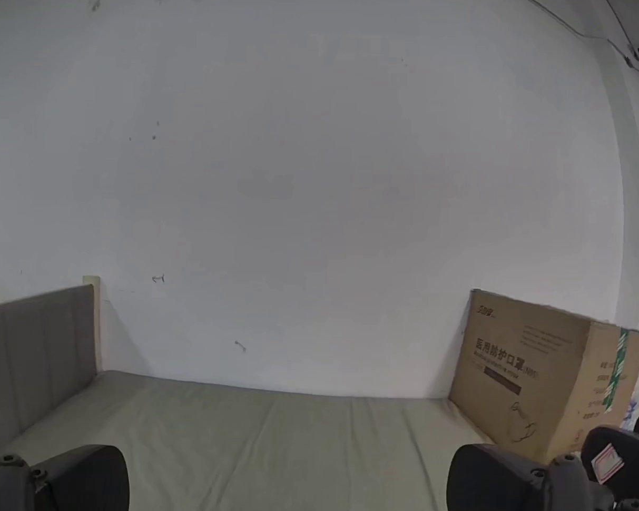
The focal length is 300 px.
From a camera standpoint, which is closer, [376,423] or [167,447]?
[167,447]

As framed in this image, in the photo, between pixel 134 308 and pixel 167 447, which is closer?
pixel 167 447

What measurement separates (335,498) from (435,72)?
5.201 ft

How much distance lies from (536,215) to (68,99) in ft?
7.25

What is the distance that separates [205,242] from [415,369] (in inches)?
38.11

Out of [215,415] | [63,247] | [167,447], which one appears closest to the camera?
[167,447]

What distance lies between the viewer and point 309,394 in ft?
3.47

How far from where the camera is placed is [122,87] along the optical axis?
0.97 metres

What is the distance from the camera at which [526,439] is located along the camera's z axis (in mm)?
677

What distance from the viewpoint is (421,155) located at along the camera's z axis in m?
1.14

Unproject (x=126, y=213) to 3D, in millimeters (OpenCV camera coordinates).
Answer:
(-715, -189, 977)

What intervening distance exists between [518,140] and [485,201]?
0.41 meters

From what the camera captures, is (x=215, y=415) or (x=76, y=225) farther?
(x=76, y=225)

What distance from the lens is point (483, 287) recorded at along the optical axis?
1.19m

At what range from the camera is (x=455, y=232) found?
45.76 inches

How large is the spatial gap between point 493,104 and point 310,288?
122.9cm

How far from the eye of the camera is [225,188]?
40.67 inches

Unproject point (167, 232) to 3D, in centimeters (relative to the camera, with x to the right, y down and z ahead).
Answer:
(-54.6, -10.0, 100.2)

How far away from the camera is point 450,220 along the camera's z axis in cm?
115.7

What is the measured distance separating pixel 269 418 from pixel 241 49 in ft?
4.58

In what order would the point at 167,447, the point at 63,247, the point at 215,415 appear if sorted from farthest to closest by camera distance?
1. the point at 63,247
2. the point at 215,415
3. the point at 167,447

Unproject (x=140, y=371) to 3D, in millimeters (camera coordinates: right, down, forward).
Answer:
(-705, 437, 976)

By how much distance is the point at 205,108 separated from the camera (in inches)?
40.14
